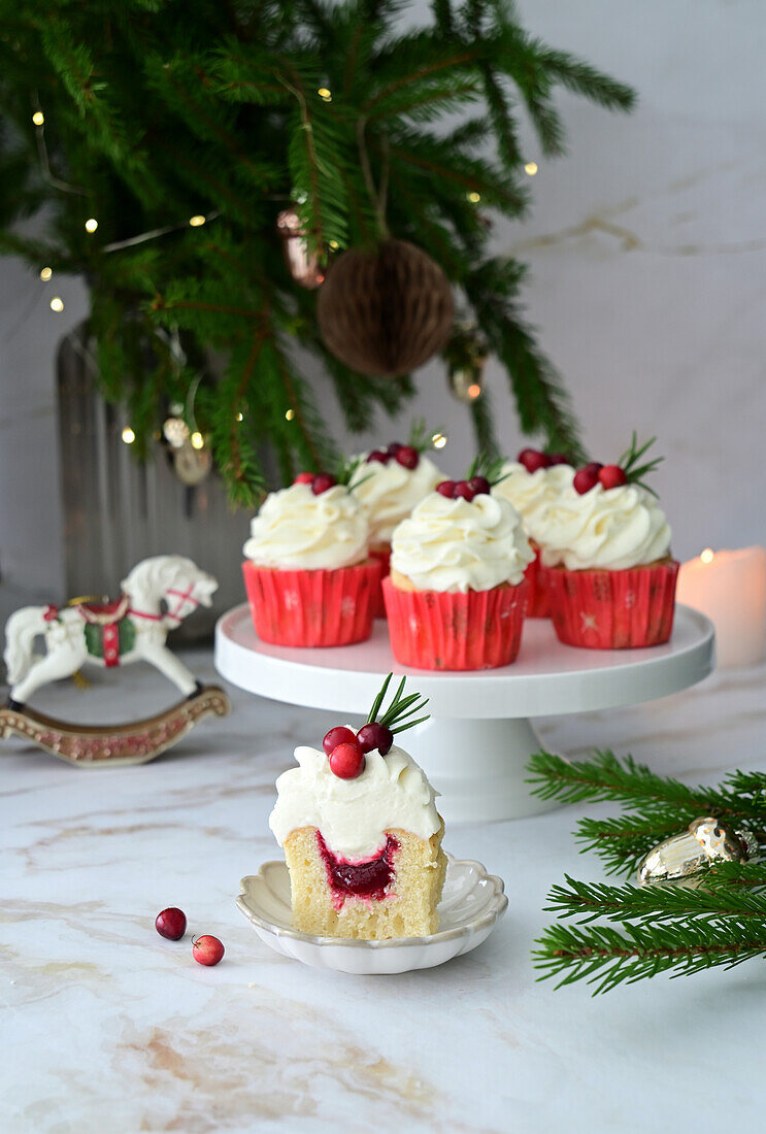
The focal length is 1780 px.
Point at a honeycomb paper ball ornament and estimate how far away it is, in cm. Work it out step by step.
Pixel: (385, 308)
Edges: (325, 344), (443, 274)
Size in the image = sqrt((443 - 325)^2 + (344 - 274)^2) = 137 px
Physical size ≈ 7.9 cm
Depth = focal length * physical size / size in the image = 1780 * 7.9 / 137 = 102.6 cm
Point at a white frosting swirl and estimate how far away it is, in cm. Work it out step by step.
Pixel: (356, 801)
Edges: (276, 803), (435, 803)
Size in the image = 435 - 276 = 159 px
Physical size ≈ 6.4 cm
Depth = focal length * physical size / size in the image = 1780 * 6.4 / 159 = 71.6 cm
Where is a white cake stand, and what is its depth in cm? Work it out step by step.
Pixel: (471, 702)
Edges: (219, 671), (706, 675)
Size in the image = sqrt((706 - 219)^2 + (675 - 671)^2) = 487 px
Physical size ≈ 25.1 cm
Depth = focal length * physical size / size in the image = 1780 * 25.1 / 487 = 91.7 cm
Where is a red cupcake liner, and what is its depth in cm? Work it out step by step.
Pixel: (455, 626)
Edges: (389, 626), (522, 625)
Size in the image = sqrt((522 - 389)^2 + (626 - 625)^2) = 133 px
Physical size ≈ 6.8 cm
Depth = focal length * physical size / size in the image = 1780 * 6.8 / 133 = 91.0 cm
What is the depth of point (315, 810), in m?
0.72
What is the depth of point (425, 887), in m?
0.72
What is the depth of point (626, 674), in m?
0.88
